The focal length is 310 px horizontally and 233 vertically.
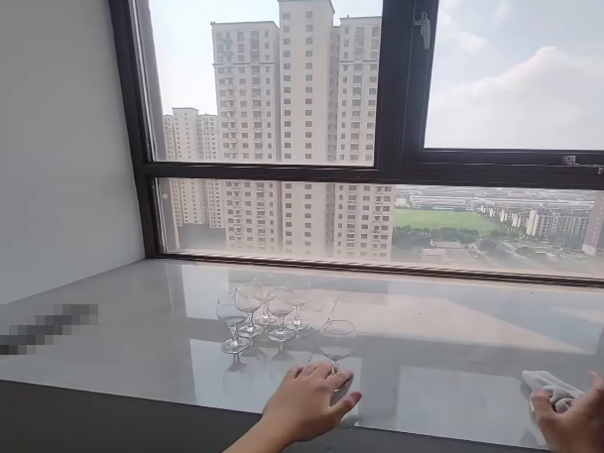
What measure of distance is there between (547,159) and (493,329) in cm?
69.7

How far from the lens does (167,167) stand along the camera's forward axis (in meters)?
1.231

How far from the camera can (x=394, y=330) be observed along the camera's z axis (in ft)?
2.107

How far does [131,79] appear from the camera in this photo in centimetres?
109.7

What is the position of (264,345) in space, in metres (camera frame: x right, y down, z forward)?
(-0.078, 0.348, 0.704)

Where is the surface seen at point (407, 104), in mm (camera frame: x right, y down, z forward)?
(314, -480, 870)

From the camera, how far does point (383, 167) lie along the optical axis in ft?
3.115

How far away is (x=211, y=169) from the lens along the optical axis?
4.642 feet

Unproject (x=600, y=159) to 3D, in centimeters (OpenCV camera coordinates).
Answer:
(91.5, -27.3, 81.0)

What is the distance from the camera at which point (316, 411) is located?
0.407m

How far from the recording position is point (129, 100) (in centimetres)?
112.3

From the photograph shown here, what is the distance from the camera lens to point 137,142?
46.15 inches

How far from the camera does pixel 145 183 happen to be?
1229 mm
